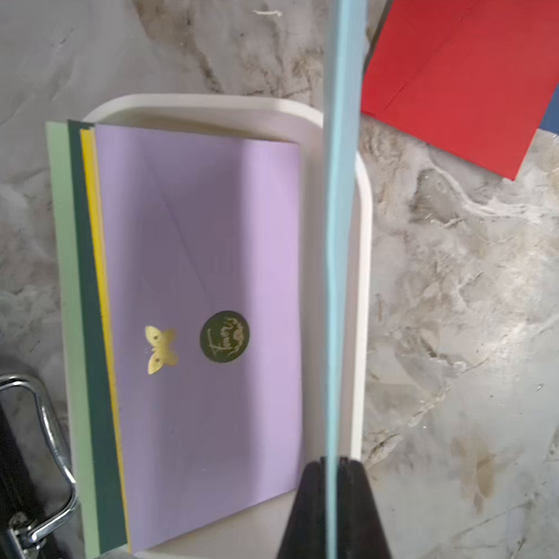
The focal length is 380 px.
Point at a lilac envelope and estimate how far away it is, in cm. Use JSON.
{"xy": [200, 198], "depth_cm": 20.4}
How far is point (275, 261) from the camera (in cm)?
23.4
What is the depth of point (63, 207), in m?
0.188
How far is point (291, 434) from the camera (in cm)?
25.3
